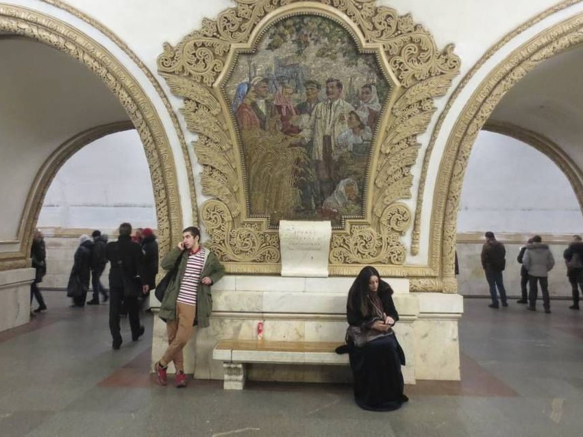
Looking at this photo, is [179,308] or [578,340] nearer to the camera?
[179,308]

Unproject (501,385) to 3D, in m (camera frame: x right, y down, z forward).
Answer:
(1.81, 1.44, 3.52)

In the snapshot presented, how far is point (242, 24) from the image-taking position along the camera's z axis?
360cm

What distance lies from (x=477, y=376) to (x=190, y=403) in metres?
2.56

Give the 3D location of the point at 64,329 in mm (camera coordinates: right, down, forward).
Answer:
(-3023, 1470, 5387)

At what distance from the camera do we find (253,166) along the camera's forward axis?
3.80m

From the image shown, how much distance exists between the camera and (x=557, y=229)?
8.72m

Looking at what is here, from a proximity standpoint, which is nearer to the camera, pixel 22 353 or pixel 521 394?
pixel 521 394

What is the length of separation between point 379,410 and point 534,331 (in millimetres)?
3848

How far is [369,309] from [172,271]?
1682 millimetres

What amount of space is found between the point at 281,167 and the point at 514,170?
6.97 m

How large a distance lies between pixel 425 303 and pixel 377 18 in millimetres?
2575

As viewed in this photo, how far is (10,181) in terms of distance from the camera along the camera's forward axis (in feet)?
17.6

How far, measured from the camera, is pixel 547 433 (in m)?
2.68

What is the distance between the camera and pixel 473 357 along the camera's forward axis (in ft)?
14.3

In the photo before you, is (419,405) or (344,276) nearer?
(419,405)

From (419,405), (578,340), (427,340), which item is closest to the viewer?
(419,405)

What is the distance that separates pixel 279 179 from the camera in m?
3.81

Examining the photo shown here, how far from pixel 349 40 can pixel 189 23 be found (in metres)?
1.45

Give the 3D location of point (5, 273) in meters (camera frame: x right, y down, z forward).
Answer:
(-3.68, 0.71, 5.20)

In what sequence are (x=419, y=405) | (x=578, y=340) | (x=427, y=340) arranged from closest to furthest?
(x=419, y=405) → (x=427, y=340) → (x=578, y=340)

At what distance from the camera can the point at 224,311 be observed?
11.9 ft

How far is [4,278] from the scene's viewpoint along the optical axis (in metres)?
5.18
